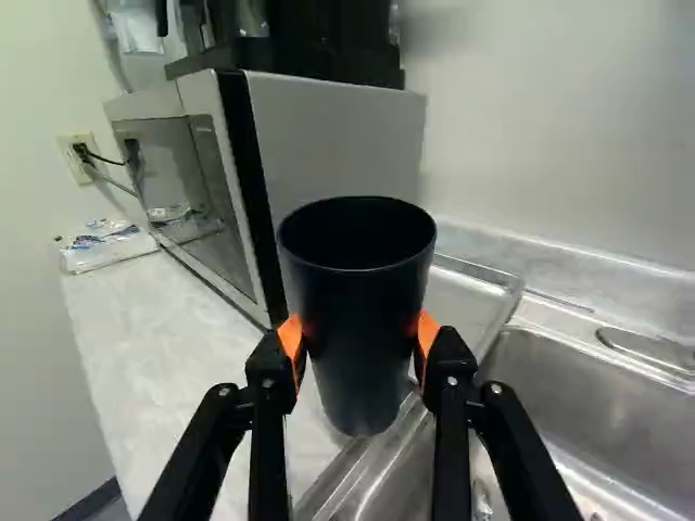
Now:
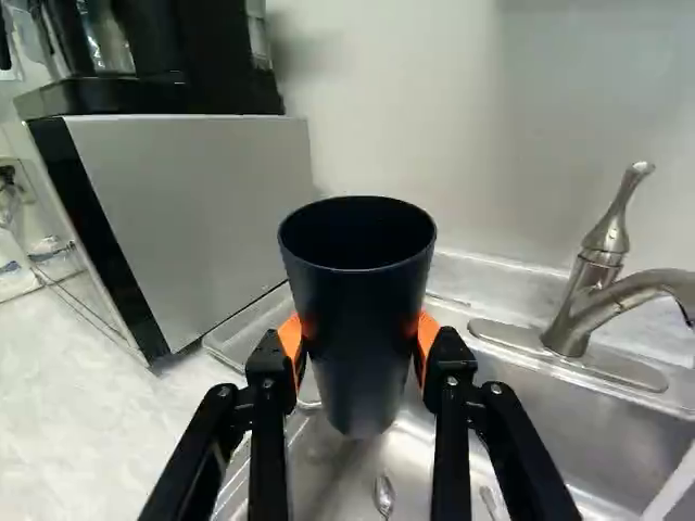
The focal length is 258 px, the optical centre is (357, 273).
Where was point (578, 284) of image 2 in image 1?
out of view
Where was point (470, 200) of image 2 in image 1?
[612, 189]
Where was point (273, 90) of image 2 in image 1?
[395, 64]
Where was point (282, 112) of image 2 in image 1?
[402, 86]
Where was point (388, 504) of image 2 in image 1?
[487, 513]
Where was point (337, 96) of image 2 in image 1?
[457, 72]
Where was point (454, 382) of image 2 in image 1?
on the gripper
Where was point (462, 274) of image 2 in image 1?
[587, 274]
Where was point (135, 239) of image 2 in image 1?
[280, 201]
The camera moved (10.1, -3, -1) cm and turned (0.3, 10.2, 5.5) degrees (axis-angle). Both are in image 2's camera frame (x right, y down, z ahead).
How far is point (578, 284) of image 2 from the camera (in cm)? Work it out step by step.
Match in image 1: out of view, so can't triangulate
Depth ≈ 33.1 cm
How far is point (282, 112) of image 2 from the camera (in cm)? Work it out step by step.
Match in image 1: (402, 86)
Lens distortion: small
Without the rotation = (402, 86) rotated by (-0.3, -10.2, -5.5) degrees = (338, 88)
Shift in x = 338 - 282 = 56 px
Pixels from centre = 338 - 357 = -19 px
Depth = (focal length × move right - pixels from centre × move ahead) / shift = (258 × 10.1 - (-19) × (-1)) / 56 = (2605.8 - 19) / 56 = 2586.8 / 56 = 46.2 cm
